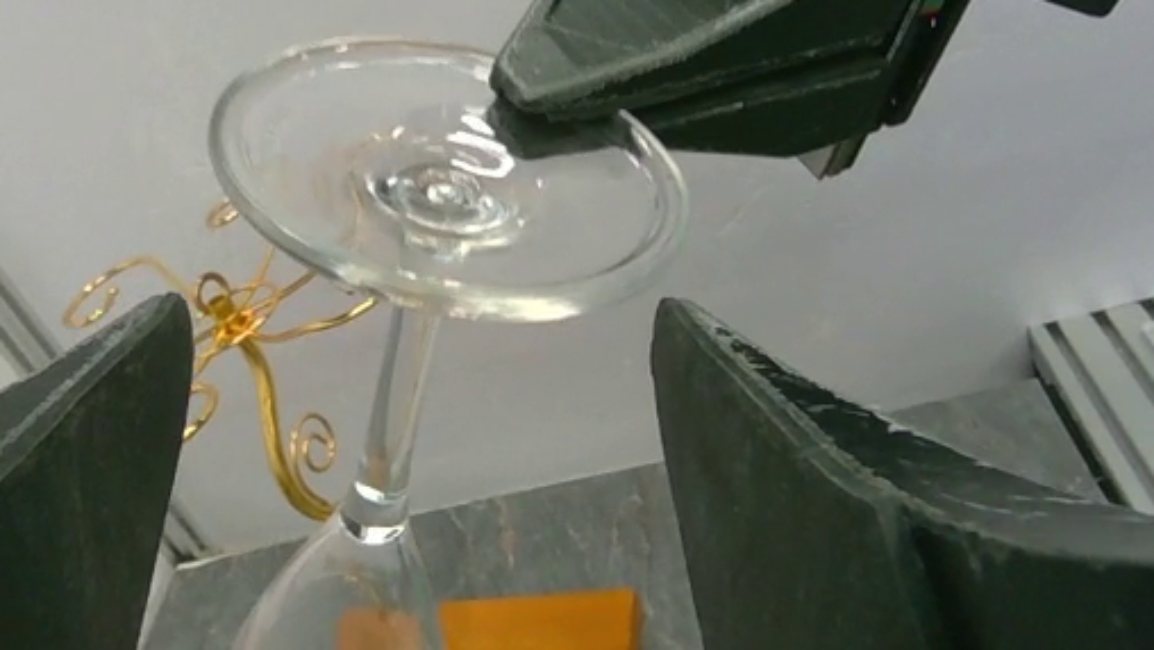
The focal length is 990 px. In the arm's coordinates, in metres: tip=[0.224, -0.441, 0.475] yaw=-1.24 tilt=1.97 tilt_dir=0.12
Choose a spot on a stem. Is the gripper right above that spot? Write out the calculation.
Stem: at (375, 501)
Going straight down, the gripper lands at: (422, 325)
Gap right in the picture: about -0.028 m
Gap up in the picture: about 0.013 m, ignoring height (the point only appears below the landing spot because of the viewpoint)
Picture right, in the arm's axes = (cos(yaw), sin(yaw)) = (cos(-1.24), sin(-1.24)) = (0.325, -0.946)
Picture up, in the arm's axes = (-sin(yaw), cos(yaw)) = (0.946, 0.325)
Move = gap right * picture right + gap up * picture up = -0.028 * (0.325, -0.946) + 0.013 * (0.946, 0.325) = (0.003, 0.031) m
New position = tip + move = (0.224, -0.441) + (0.003, 0.031) = (0.227, -0.410) m
Distance to move = sqrt(0.003^2 + 0.031^2) = 0.031 m
Lined up (within 0.02 m)? 0.031 >= 0.02, so no
